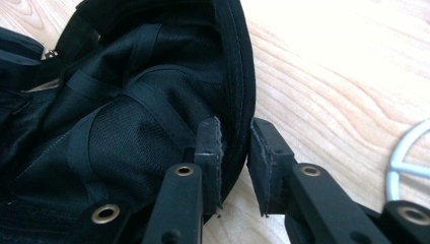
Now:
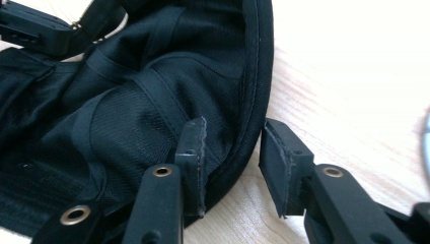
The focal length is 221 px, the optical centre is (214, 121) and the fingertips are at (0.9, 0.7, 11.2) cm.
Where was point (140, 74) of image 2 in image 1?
[130, 88]
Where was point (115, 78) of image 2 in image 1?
[100, 97]
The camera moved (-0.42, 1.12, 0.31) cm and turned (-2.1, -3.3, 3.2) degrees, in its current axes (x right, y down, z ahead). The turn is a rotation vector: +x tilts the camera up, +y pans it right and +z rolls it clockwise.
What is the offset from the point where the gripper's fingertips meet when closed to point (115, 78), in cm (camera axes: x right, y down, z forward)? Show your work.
Same point in image 1: (100, 97)
Lens distortion: small
Corrected for the turn = (100, 97) rotated by (2.1, 3.3, -3.2) degrees = (114, 95)
Disparity in y = 95 - 78 = 17 px
Pixels from centre = 95 - 121 = -26 px
Depth = (focal length * move down - pixels from centre * move ahead) / disparity = (221 * 1.12 - (-26) * 0.31) / 17 = (247.52 - (-8.06)) / 17 = 255.58 / 17 = 15.0 cm
Right of the camera = (x - centre x) * depth / focal length = (115 - 214) * 15.0 / 221 = -6.7 cm
Down from the camera = (y - centre y) * depth / focal length = (78 - 121) * 15.0 / 221 = -2.9 cm
From the fingertips = (right, down, depth) - fingertips = (-6.7, -2.9, 15.0) - (0.9, 0.7, 11.2) = (-7.6, -3.6, 3.8) cm
Between the fingers? no
